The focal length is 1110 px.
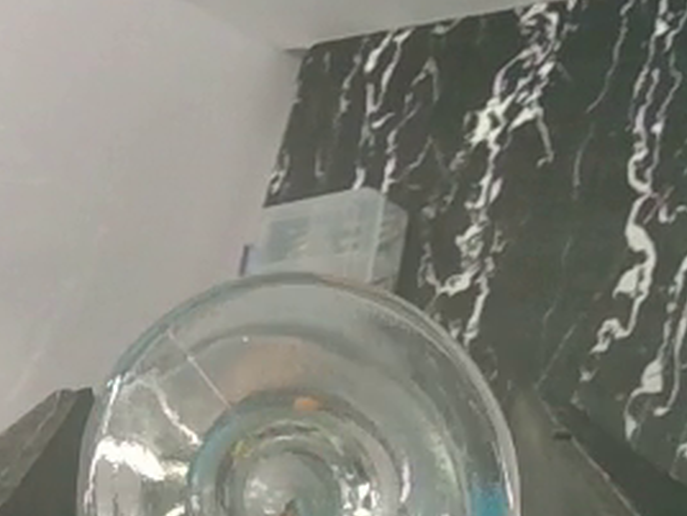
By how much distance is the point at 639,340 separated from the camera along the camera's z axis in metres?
0.634

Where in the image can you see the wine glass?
[301, 507]

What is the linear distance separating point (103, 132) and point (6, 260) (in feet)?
0.447

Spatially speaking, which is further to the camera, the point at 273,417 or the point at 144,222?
the point at 144,222

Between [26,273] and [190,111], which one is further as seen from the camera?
[190,111]

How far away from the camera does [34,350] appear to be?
904 mm

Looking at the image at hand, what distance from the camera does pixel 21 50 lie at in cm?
88.4

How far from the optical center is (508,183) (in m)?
0.753

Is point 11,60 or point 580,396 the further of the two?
point 11,60

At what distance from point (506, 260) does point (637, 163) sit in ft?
0.349

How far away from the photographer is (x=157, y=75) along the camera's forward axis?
37.95 inches

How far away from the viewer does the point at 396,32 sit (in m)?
0.900

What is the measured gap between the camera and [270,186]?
96.3cm

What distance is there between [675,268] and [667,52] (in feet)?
0.471

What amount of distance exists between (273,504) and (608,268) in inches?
21.87

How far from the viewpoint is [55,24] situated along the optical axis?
90.2cm

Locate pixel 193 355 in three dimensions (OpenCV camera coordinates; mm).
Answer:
(-19, 12, 139)

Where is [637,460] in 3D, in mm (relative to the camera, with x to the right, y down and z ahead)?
(29, 20, 112)
